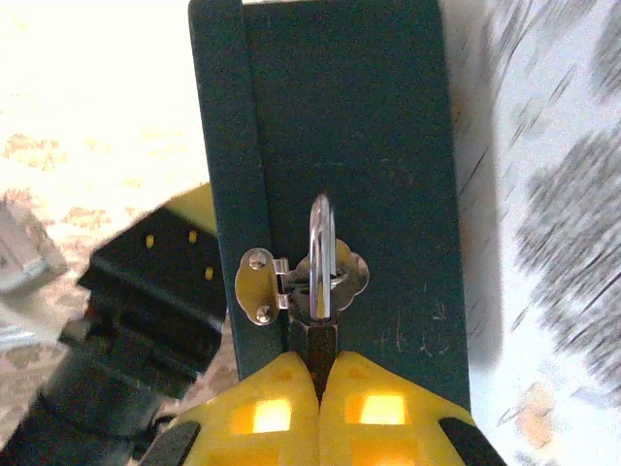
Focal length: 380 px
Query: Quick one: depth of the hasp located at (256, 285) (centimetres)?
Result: ~11.0 cm
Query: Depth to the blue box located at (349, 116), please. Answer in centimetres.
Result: ~11.0 cm
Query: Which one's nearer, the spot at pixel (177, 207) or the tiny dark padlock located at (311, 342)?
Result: the tiny dark padlock located at (311, 342)
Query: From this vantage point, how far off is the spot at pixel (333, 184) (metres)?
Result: ~0.113 m
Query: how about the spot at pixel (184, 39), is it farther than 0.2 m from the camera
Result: yep
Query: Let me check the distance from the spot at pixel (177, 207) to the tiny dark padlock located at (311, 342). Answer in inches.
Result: ~3.9 in
